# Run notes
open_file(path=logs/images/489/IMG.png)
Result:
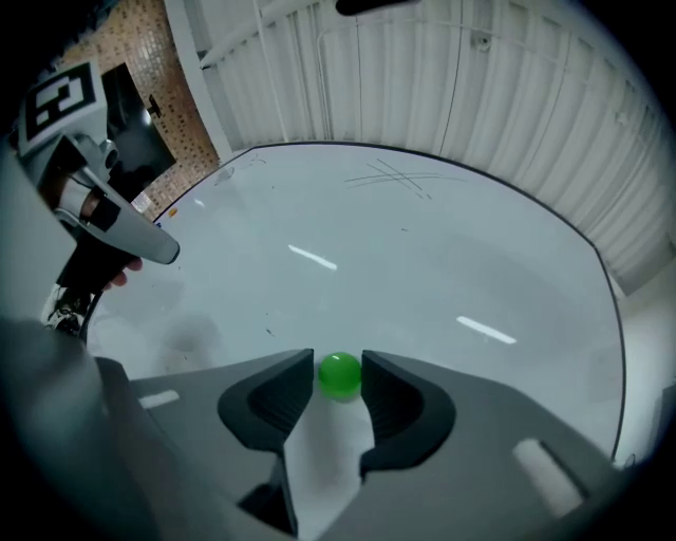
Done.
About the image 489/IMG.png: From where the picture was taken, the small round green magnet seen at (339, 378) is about 10.0 centimetres away.
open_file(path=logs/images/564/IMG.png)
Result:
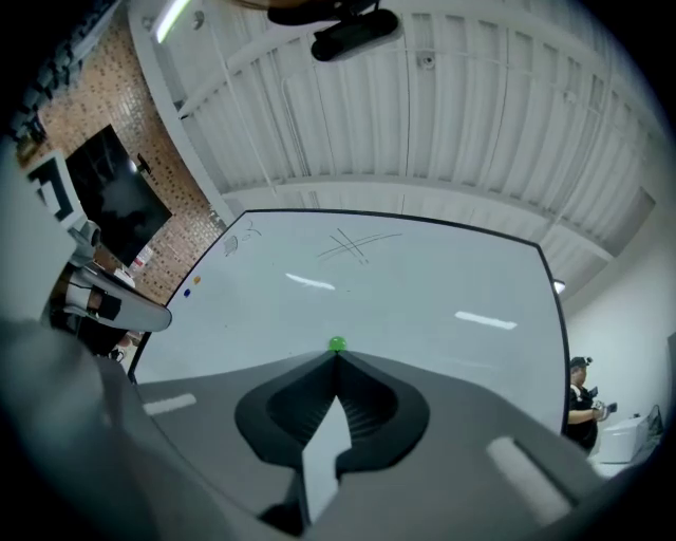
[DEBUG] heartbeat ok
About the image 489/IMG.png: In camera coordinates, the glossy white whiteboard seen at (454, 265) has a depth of 14.4 centimetres.
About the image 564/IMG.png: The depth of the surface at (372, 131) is 129.0 centimetres.
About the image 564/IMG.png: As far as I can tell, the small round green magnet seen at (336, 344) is 27.5 centimetres from the camera.
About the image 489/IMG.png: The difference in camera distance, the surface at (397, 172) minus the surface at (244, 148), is -190.4 centimetres.
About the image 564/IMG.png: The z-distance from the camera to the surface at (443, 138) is 112.5 centimetres.
